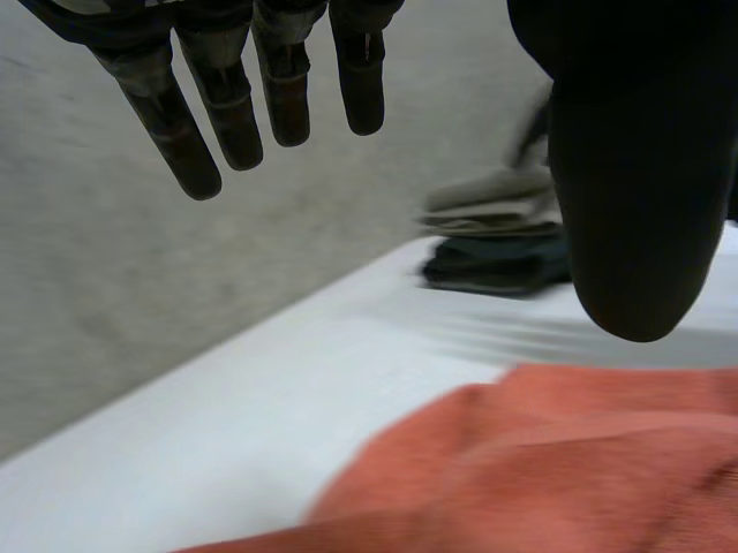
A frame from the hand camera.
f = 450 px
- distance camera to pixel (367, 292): 72.9 centimeters
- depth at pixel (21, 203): 52.9 centimeters
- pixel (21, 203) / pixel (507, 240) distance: 58.3 centimeters
